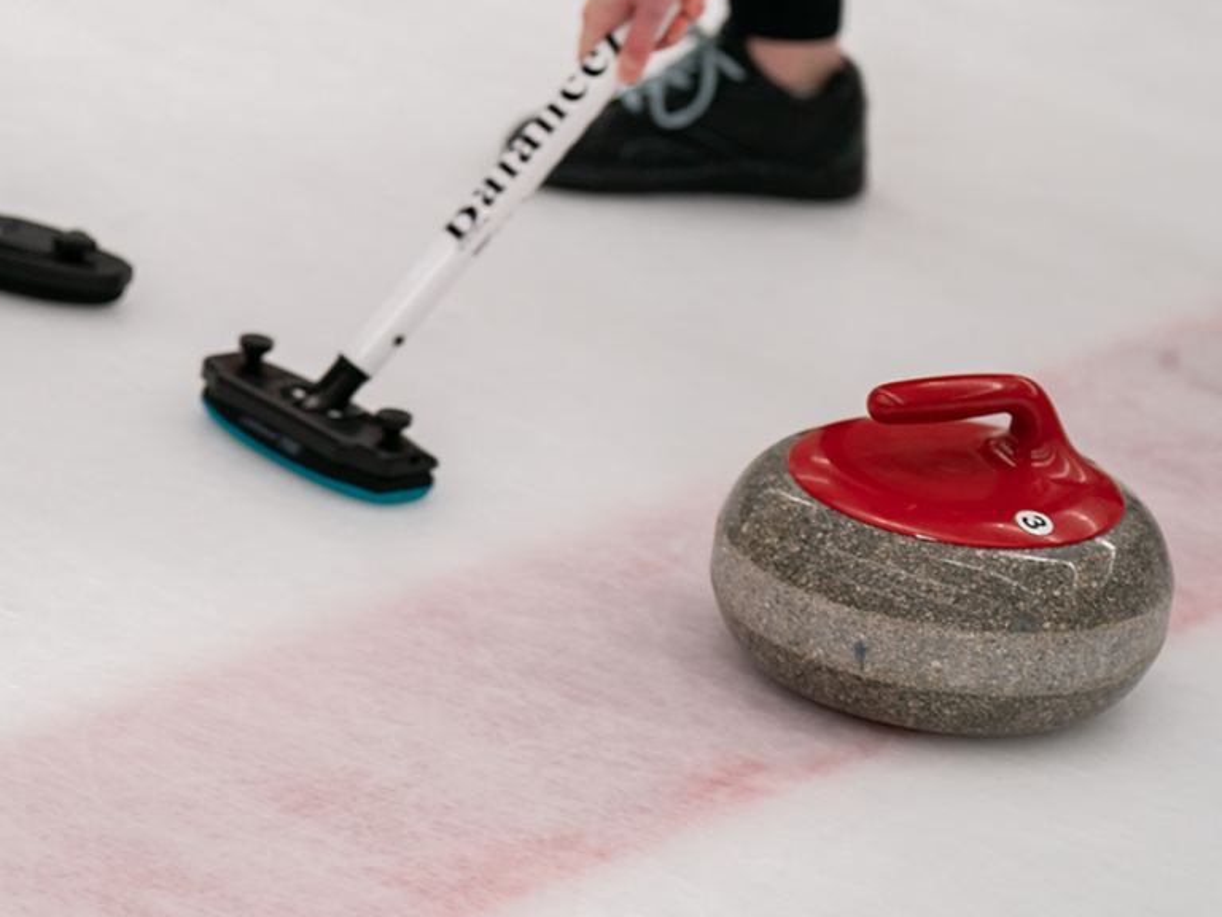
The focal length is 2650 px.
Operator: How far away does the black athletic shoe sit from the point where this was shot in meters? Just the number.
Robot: 2.45
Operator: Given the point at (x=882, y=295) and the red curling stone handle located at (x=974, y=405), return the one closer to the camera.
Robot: red curling stone handle located at (x=974, y=405)
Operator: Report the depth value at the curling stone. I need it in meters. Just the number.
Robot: 1.56
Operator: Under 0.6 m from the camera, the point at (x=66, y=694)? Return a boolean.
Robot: false
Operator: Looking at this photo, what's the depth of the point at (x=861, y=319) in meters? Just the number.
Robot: 2.24
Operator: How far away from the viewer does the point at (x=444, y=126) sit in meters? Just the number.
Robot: 2.57
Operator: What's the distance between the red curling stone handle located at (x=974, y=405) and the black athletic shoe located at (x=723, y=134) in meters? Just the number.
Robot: 0.89
